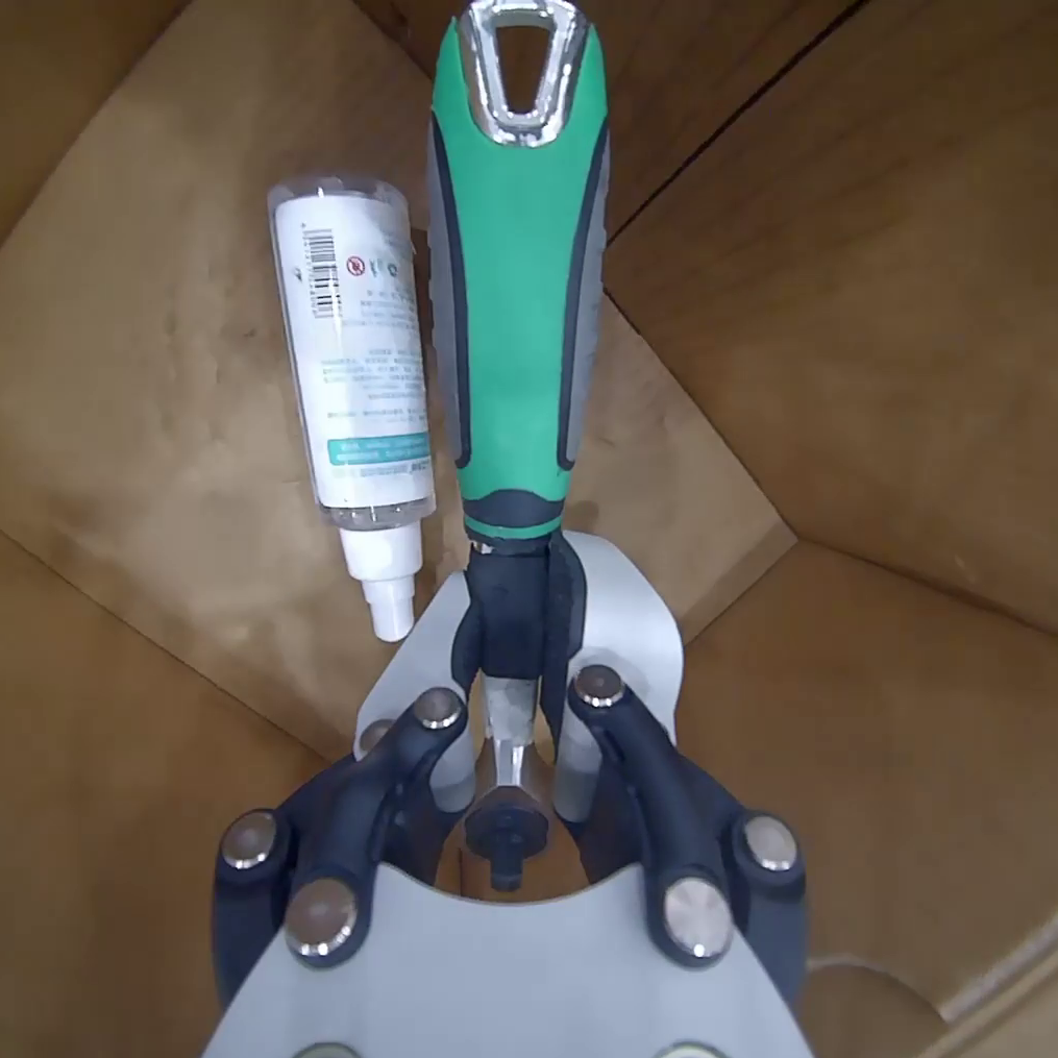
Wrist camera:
If you measured the bottle seen at 358,344 with a tape, what would you get along its longest side? Reply in plain English. It's 5.9 inches long.
Grasp planning: width of the bottle seen at 358,344? Reply in plain English. My estimate is 1.5 inches.
How far from the camera would you say the box seen at 926,344 is? Reply in plain English. 4.1 inches from the camera.
Distance of the bottle seen at 358,344 from the lens? Reply in plain English. The bottle seen at 358,344 sits about 5.8 inches away.
